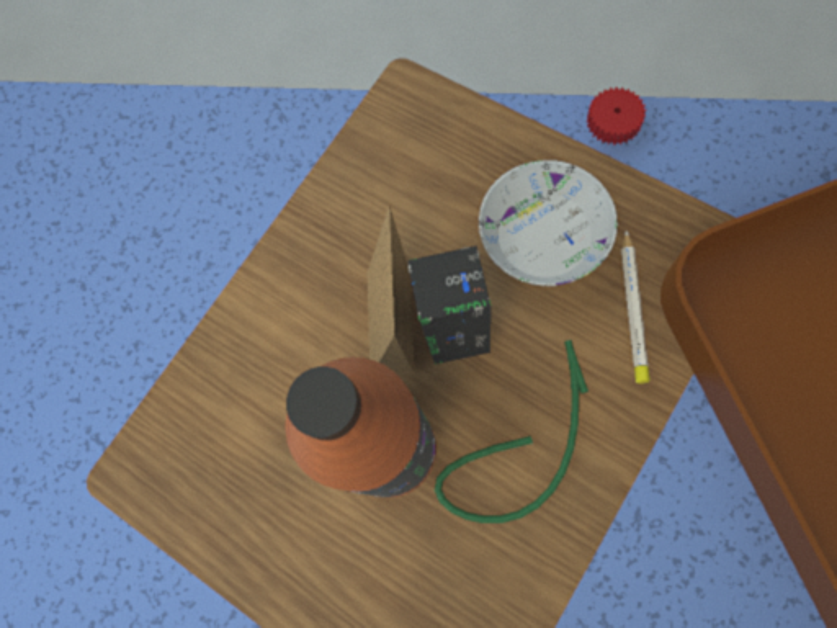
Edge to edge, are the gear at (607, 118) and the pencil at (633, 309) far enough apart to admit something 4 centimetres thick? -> yes
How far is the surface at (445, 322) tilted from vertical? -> 1 deg
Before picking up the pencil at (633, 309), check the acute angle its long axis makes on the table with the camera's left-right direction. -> 89 deg
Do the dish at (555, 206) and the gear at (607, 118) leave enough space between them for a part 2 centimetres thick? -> yes
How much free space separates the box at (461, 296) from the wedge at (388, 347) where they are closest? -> 1 centimetre
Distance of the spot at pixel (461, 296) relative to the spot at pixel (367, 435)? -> 11 centimetres
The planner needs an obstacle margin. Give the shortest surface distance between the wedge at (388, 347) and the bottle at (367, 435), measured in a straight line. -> 2 centimetres
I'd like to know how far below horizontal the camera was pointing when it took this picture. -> 72 deg
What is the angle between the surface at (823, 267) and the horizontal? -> 0 deg
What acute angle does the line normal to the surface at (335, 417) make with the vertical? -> 1 deg
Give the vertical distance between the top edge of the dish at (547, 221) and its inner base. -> 2 centimetres
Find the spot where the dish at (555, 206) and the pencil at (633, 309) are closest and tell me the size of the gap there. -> 2 centimetres
